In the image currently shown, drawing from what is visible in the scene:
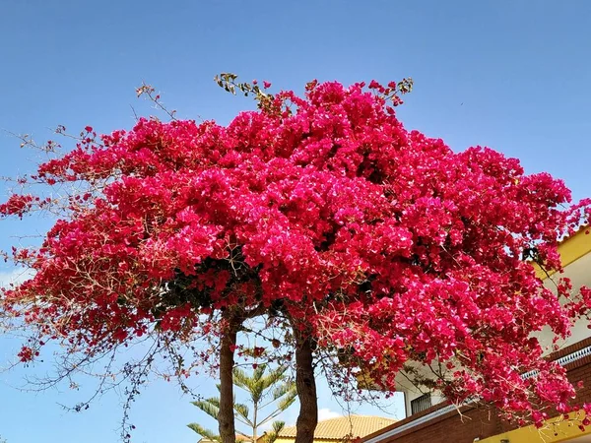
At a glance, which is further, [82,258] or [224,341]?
[224,341]

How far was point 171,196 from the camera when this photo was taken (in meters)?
6.82

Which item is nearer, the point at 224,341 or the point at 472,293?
the point at 472,293

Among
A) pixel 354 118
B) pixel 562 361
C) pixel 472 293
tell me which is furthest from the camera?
pixel 562 361

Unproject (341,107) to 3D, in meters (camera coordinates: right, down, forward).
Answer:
(0.52, -1.28, 7.55)

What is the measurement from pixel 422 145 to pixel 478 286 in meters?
1.96

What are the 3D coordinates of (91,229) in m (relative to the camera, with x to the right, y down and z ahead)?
(-2.12, 0.09, 6.94)

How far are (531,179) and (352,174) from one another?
2.16 metres

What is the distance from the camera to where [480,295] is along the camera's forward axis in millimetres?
6793

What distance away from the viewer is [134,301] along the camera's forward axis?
6926 mm

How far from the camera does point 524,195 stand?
769 centimetres

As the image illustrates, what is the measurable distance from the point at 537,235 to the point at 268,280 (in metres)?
3.31

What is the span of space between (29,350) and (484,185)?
550 cm

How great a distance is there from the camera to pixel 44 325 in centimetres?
752

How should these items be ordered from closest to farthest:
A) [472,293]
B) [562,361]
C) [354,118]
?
[472,293] < [354,118] < [562,361]

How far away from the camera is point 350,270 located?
20.8 feet

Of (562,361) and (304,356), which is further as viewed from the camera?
(562,361)

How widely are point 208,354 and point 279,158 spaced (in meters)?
2.82

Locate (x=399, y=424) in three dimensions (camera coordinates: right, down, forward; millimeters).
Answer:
(2436, 4768, 15688)

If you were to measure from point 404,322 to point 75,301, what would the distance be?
137 inches

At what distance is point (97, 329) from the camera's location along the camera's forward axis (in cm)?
762

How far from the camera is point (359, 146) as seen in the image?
7336 mm

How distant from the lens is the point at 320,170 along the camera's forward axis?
7.17 m
